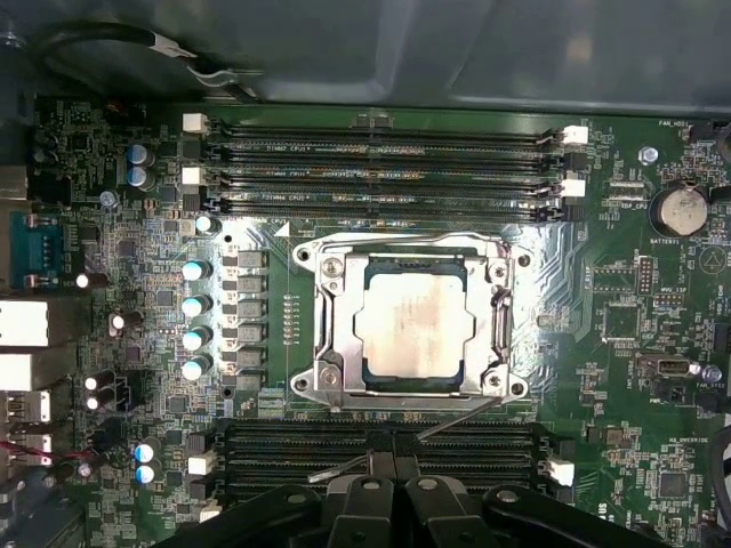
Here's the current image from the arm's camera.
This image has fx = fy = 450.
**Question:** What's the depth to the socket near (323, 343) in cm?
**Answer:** 19.4 cm

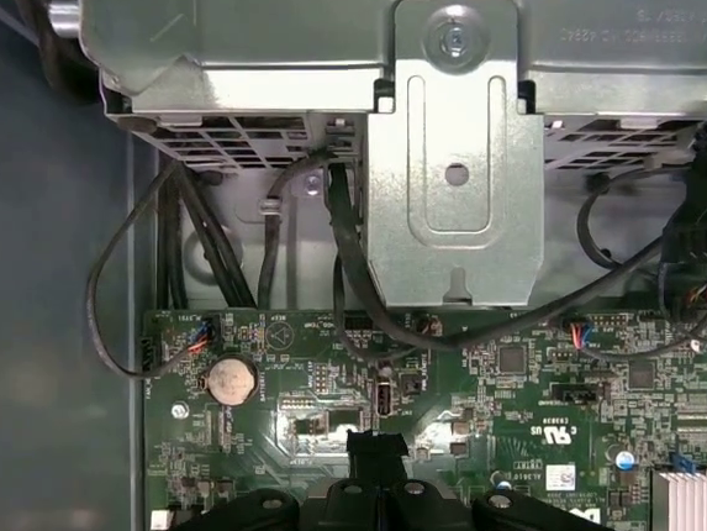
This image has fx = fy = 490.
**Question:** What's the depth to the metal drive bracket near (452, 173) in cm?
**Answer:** 13.5 cm

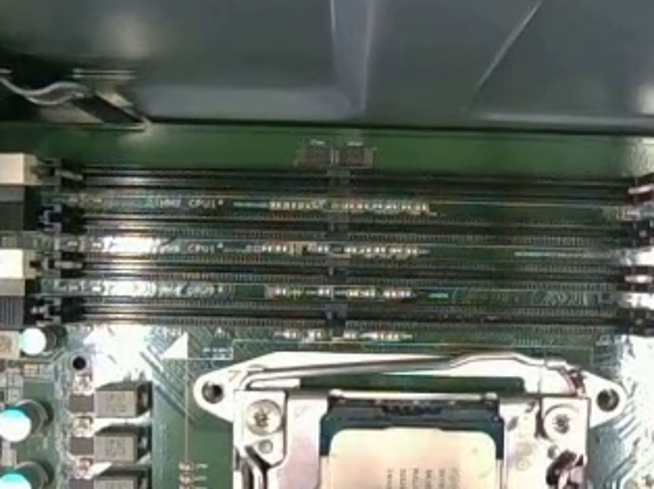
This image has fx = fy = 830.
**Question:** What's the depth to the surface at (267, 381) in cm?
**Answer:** 19.6 cm

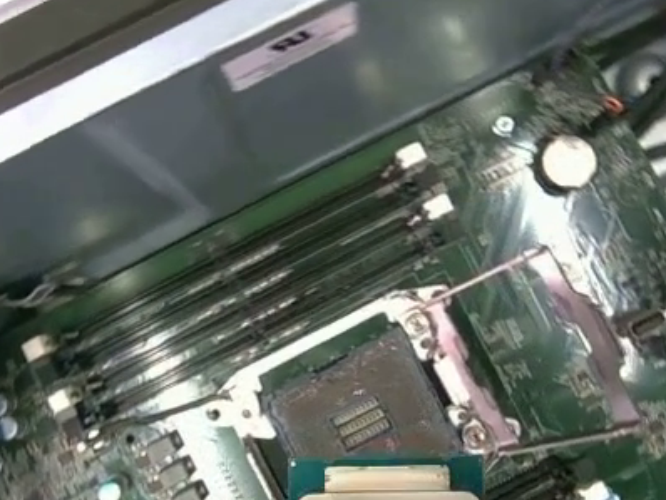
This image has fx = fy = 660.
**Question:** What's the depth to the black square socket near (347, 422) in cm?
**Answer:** 24.1 cm

